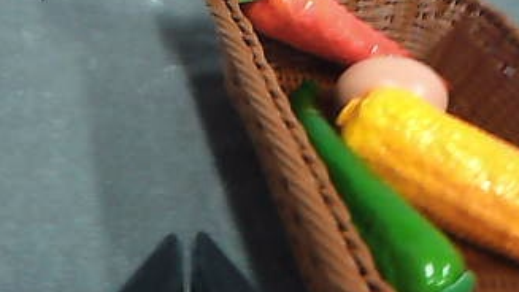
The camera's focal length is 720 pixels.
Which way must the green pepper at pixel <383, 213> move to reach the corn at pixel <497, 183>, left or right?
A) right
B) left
A
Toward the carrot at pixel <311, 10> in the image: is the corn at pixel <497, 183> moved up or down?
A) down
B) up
B
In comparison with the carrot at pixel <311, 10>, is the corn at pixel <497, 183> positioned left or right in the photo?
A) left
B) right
B
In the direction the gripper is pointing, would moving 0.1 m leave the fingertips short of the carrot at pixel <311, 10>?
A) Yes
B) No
A
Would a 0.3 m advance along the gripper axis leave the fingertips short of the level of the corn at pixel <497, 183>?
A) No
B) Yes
A
